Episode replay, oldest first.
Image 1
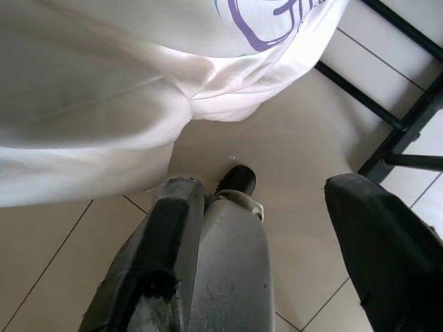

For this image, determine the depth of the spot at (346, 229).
I'd say 8.7 centimetres.
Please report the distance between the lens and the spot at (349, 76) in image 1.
Approximately 56.0 centimetres.
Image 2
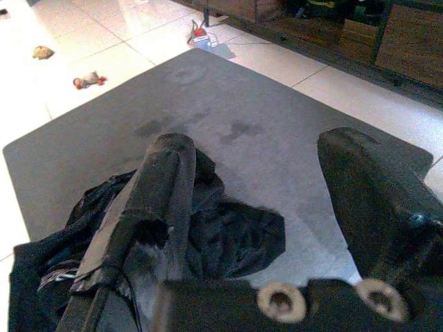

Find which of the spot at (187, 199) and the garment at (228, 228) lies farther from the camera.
The garment at (228, 228) is the more distant one.
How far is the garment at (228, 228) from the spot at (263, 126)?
~19.4 centimetres
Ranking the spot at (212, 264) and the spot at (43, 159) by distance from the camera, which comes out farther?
I'd go with the spot at (43, 159).
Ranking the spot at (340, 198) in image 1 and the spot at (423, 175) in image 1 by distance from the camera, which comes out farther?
The spot at (423, 175) in image 1 is deeper.
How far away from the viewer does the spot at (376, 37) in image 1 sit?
Approximately 54.1 centimetres.
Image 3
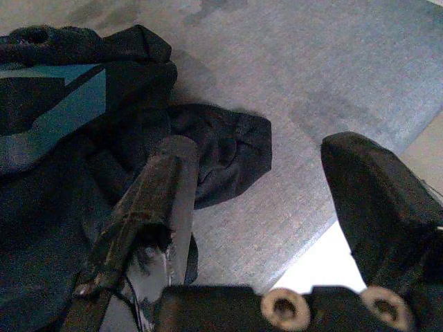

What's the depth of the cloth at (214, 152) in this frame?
Roughly 20.0 centimetres from the viewpoint.
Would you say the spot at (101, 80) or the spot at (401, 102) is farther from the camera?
The spot at (401, 102) is further.
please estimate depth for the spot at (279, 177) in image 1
It's about 61.4 centimetres away.
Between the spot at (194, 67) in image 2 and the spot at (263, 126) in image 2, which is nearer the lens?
The closer one is the spot at (263, 126) in image 2.
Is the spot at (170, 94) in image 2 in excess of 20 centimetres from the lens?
yes
